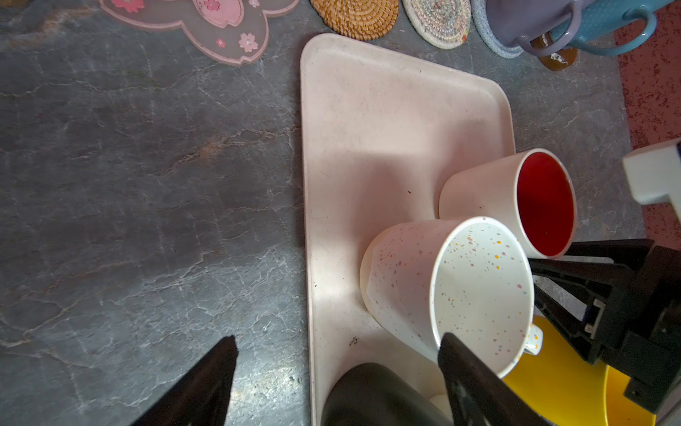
What is the forward (approach-axis) distance from the jaw tips to the speckled white cup at (460, 288)? In mm, please. -> 88 millimetres
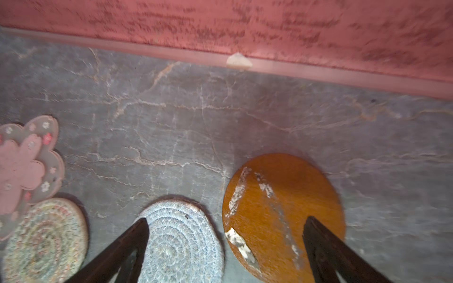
What is the forward (approach-axis) distance from the jaw tips to the scuffed brown coaster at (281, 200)? In mm, please. -> 50 millimetres
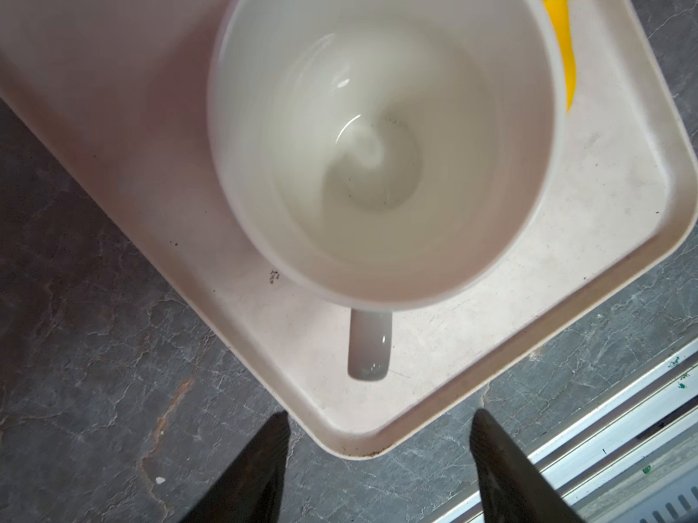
What is the forward (approach-axis) distance from the jaw tips to the white cup at (386, 149)? In mm, please. -> 107 millimetres
